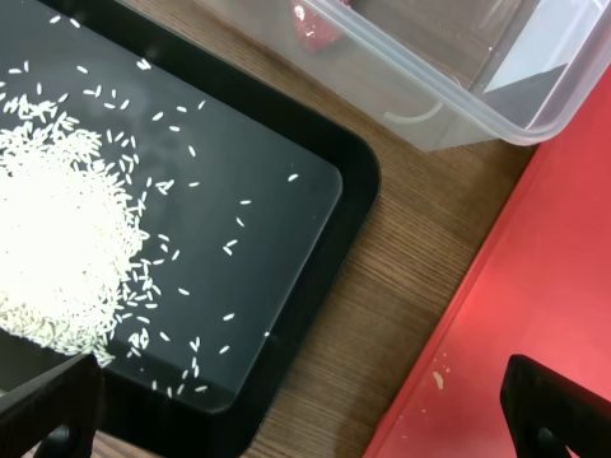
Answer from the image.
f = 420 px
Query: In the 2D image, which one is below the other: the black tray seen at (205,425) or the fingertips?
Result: In the 2D image, the black tray seen at (205,425) is below the fingertips.
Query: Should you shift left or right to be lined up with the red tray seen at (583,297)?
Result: Looks like right.
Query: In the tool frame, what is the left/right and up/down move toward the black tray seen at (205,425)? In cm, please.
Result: The alignment correction needed for the black tray seen at (205,425) in the gripper's frame is 5.6 cm to the left and 13.0 cm down.
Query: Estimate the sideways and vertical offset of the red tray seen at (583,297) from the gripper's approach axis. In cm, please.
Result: In the gripper frame, pointing the fingers straight at the red tray seen at (583,297) calls for a shift of 18.7 cm to the right and 9.0 cm down.
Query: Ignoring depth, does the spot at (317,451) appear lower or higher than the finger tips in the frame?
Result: The spot at (317,451) is lower in the frame.
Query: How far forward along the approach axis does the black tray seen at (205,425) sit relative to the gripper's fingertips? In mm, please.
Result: The black tray seen at (205,425): 90 mm.
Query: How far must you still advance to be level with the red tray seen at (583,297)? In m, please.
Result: The red tray seen at (583,297) is 0.158 m ahead.
